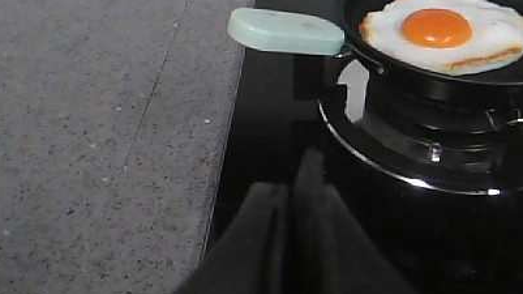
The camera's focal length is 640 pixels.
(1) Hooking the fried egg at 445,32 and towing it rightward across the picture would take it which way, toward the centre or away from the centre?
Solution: Away from the centre.
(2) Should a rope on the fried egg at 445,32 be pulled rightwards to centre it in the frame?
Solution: No.
